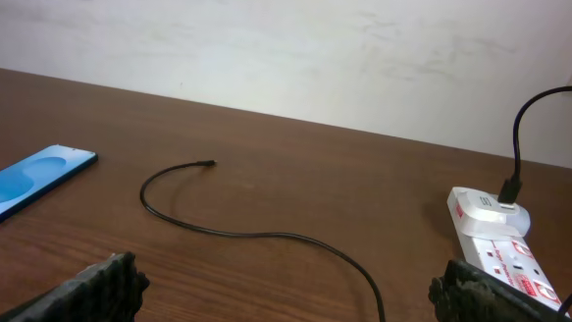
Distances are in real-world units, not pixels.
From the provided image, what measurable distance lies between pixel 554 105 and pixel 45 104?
35.32 inches

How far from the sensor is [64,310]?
0.219 ft

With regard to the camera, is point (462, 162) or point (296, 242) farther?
point (462, 162)

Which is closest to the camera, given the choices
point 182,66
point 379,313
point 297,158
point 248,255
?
point 379,313

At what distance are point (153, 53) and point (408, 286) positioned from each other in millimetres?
605

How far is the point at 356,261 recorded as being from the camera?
32.9 centimetres

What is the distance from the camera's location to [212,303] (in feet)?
0.895

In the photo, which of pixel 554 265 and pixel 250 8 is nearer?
pixel 554 265

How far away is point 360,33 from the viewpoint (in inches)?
20.99

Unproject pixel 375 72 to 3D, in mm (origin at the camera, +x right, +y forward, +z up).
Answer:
(159, 559, 158)

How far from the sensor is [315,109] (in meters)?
0.618

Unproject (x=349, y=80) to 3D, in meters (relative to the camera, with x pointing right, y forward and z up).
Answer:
(0.117, 0.576, 0.148)

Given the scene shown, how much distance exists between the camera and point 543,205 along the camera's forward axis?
45.0 cm

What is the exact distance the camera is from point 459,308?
84 mm

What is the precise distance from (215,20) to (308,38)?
17.5 centimetres

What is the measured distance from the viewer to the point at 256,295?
28.3cm

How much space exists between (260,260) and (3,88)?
0.657m

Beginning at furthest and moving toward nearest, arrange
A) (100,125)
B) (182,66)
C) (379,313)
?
(182,66) → (100,125) → (379,313)

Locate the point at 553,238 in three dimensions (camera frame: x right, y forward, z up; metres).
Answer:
(0.337, 0.390, -0.097)

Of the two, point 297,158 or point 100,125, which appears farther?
point 100,125

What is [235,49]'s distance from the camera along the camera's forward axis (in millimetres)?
594

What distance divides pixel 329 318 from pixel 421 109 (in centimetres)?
43.4

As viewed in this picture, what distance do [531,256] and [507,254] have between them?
1.09 inches
